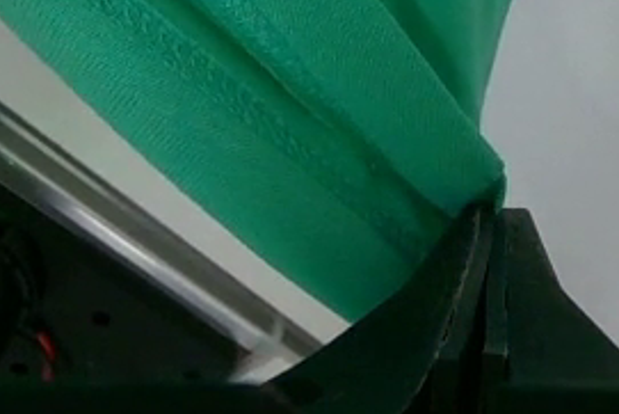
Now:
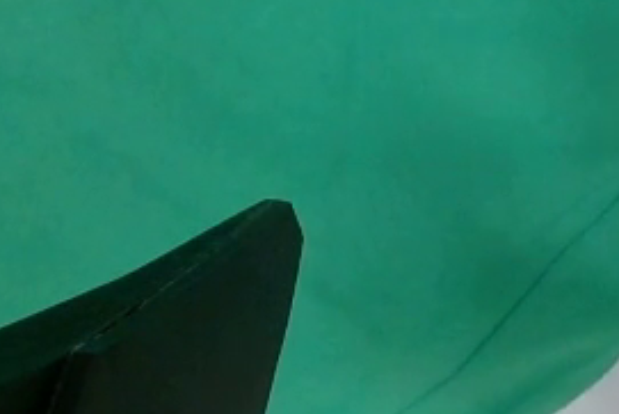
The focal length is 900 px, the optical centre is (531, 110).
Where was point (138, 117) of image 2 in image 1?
out of view
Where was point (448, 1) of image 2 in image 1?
out of view
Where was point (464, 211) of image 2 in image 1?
out of view
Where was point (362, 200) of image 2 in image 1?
out of view
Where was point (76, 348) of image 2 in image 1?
on the gripper
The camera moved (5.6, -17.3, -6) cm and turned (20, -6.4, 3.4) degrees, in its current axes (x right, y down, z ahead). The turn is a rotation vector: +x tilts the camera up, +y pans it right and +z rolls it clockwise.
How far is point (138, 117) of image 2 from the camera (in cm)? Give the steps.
Match in image 1: out of view, so can't triangulate
Estimated depth ≈ 23.3 cm
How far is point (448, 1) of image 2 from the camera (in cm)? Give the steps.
Match in image 1: out of view, so can't triangulate
Estimated depth ≈ 22.5 cm
